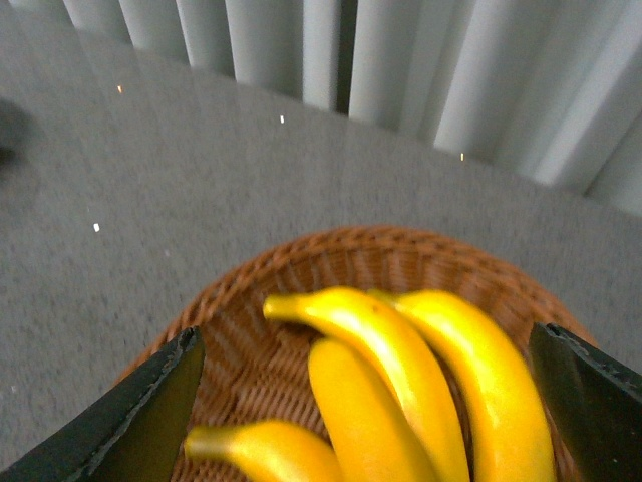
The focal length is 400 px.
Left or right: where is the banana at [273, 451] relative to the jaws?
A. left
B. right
A.
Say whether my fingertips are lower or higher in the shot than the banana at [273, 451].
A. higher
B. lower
A.
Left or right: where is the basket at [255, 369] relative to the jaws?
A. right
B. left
B.
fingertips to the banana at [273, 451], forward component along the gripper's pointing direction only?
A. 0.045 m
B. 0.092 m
A.
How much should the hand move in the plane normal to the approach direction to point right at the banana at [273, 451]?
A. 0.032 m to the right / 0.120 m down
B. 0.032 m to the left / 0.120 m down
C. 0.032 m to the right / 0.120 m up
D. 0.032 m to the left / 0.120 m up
B.
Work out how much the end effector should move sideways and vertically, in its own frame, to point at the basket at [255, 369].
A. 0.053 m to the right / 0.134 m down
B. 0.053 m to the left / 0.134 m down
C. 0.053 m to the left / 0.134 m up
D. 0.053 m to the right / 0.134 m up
B.
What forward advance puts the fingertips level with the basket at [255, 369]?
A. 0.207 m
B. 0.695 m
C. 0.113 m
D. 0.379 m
C.
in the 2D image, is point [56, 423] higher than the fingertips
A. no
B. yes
A.
